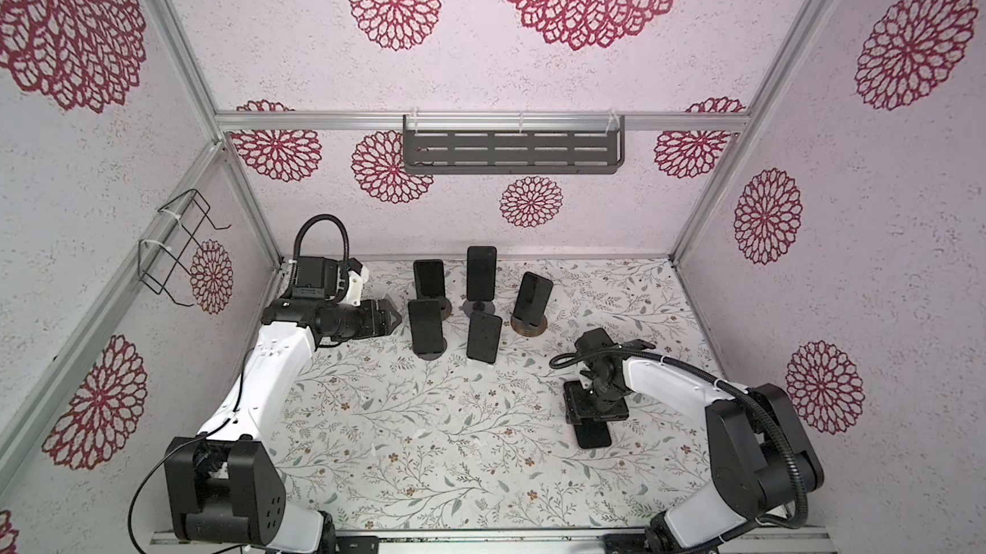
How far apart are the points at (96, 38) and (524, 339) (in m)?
0.97
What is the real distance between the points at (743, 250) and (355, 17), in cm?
99.6
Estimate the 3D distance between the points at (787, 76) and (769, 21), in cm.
11.5
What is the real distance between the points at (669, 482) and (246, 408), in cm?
79.3
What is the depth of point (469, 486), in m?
0.84
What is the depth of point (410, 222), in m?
1.19
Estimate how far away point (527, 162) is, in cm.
95.7
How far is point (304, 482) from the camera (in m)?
0.84
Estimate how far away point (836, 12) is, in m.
0.77
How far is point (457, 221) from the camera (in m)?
1.19
